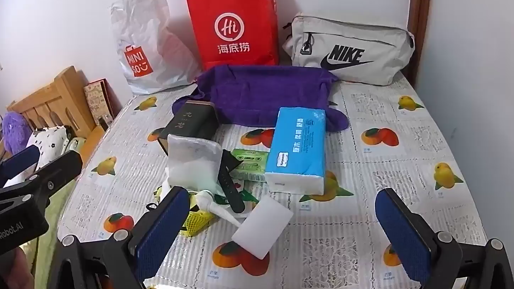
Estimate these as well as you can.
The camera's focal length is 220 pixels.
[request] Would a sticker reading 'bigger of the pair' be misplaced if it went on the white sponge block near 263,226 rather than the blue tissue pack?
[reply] yes
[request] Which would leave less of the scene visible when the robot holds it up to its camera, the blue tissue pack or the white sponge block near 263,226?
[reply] the blue tissue pack
